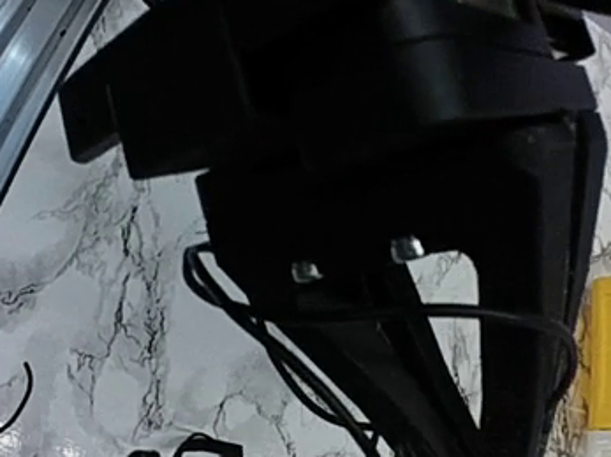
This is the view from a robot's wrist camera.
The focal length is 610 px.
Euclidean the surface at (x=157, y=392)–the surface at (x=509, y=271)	26.4cm
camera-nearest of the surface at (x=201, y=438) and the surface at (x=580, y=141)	The surface at (x=580, y=141)
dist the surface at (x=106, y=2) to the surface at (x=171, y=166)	34.5cm
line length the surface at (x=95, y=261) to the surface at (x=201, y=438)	11.2cm
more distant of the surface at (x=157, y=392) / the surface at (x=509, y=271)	The surface at (x=157, y=392)
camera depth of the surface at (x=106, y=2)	37.2cm
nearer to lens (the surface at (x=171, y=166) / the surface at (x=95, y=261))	The surface at (x=171, y=166)
